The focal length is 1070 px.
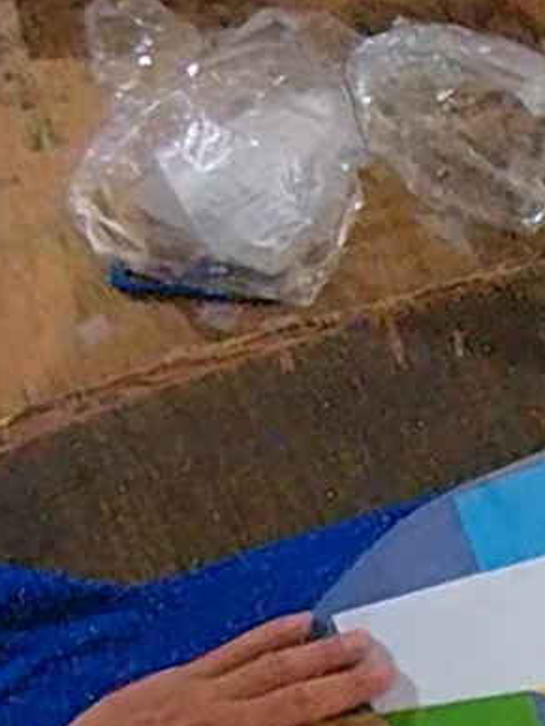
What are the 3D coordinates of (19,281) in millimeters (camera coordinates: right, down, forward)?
(-172, -59, 770)

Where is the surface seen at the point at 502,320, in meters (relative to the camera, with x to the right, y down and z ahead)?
(0.151, -0.027, 0.693)

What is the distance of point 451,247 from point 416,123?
0.094 meters

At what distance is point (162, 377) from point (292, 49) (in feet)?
0.734

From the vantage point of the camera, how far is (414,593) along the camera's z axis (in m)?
0.616

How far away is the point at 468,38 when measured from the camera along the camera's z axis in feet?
2.265

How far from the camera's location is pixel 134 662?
24.31 inches

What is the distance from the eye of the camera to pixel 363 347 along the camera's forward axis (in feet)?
2.272

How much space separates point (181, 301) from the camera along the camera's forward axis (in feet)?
2.458

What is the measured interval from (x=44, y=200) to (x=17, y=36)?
0.517ft

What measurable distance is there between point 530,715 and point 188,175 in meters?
0.426

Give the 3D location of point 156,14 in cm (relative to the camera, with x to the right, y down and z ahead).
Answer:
(-8.1, -24.1, 72.9)

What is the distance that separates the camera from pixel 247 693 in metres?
0.576

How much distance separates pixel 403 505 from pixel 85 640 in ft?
0.604

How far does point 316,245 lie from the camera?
0.731 m

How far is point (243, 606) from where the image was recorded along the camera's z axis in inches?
24.49

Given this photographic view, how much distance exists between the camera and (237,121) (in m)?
0.780
